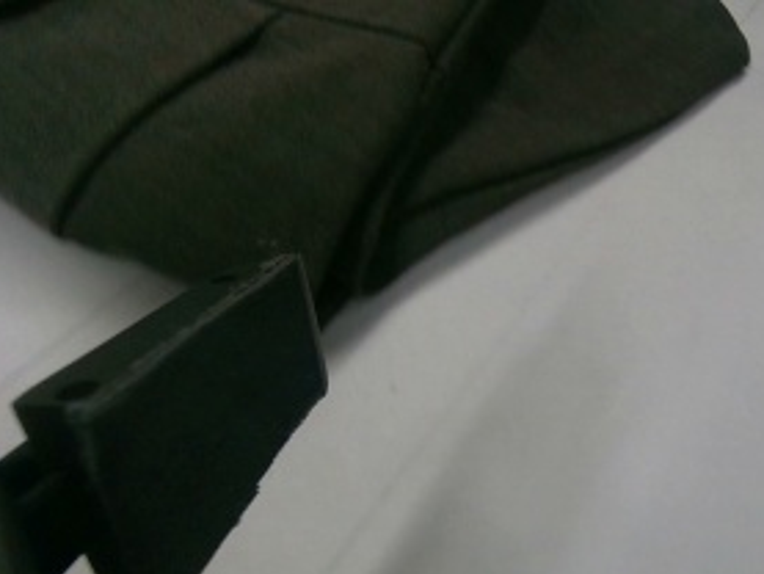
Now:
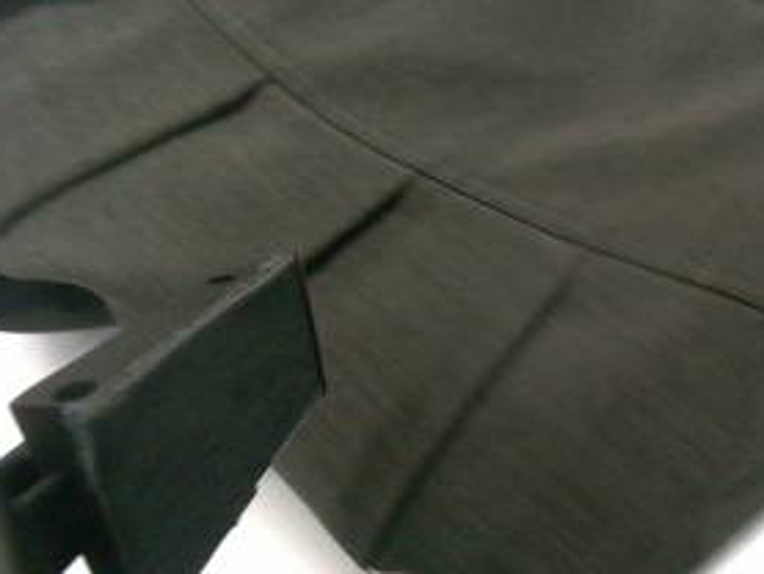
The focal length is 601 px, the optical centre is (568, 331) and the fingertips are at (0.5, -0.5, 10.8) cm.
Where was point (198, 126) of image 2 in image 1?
out of view
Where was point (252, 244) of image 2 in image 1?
out of view
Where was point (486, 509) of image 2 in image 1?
[166, 184]
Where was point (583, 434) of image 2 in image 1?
[256, 124]
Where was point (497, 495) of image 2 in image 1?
[178, 175]
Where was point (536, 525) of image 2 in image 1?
[212, 194]
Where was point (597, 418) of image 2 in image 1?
[270, 114]
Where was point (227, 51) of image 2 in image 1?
out of view
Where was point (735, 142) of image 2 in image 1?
out of view
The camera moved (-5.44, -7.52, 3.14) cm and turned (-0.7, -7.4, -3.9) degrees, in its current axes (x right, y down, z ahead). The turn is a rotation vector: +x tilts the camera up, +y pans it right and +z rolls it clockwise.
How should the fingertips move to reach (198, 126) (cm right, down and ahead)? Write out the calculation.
Same point in image 1: out of view, so can't triangulate
Estimated depth ≈ 15.3 cm
Right of the camera = (x - centre x) * depth / focal length = (198 - 568) * 15.3 / 601 = -9.4 cm
Down from the camera = (y - centre y) * depth / focal length = (126 - 331) * 15.3 / 601 = -5.2 cm
Offset = (right, down, depth) - fingertips = (-9.4, -5.2, 15.3) - (0.5, -0.5, 10.8) = (-9.9, -4.7, 4.5) cm
Would the fingertips close on that exact spot? no
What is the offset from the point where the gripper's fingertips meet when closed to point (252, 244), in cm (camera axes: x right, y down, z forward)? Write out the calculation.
Same point in image 1: out of view, so can't triangulate
Estimated depth ≈ 12.7 cm
Right of the camera = (x - centre x) * depth / focal length = (252 - 568) * 12.7 / 601 = -6.7 cm
Down from the camera = (y - centre y) * depth / focal length = (244 - 331) * 12.7 / 601 = -1.8 cm
Offset = (right, down, depth) - fingertips = (-6.7, -1.8, 12.7) - (0.5, -0.5, 10.8) = (-7.2, -1.3, 1.9) cm
Would the fingertips close on that exact spot? no
